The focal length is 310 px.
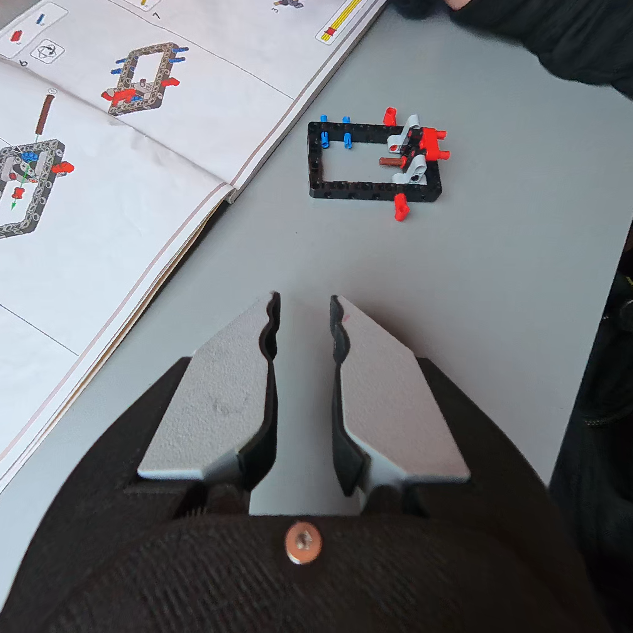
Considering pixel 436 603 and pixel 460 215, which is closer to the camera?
pixel 436 603

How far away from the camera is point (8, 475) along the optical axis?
13.7cm

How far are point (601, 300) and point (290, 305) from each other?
0.211 m

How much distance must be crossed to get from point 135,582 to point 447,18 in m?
0.404

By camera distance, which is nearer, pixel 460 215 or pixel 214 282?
pixel 214 282

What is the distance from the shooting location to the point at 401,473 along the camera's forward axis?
2.49 inches

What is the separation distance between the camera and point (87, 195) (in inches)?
7.00

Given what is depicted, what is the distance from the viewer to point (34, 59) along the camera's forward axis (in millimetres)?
201

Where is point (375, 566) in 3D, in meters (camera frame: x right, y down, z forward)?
(0.009, 0.038, 0.046)

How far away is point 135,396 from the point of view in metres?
0.156

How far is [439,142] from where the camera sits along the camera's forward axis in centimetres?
23.7

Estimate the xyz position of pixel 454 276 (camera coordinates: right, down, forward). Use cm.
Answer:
(8.9, -2.5, 20.6)

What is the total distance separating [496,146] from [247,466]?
28.3 centimetres

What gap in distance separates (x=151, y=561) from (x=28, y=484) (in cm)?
14.7

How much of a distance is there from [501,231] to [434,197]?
54 mm

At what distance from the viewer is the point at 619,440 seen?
0.647 feet

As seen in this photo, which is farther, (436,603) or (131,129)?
(131,129)

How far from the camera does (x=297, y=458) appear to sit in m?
0.159

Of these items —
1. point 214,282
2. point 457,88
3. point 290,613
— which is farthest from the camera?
point 457,88

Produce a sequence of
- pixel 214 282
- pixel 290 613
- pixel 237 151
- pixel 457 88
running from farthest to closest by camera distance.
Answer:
1. pixel 457 88
2. pixel 237 151
3. pixel 214 282
4. pixel 290 613

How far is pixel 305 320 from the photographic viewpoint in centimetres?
18.2

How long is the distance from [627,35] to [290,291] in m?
0.322

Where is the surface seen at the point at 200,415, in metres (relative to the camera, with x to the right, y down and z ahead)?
(-0.028, 0.024, 0.074)
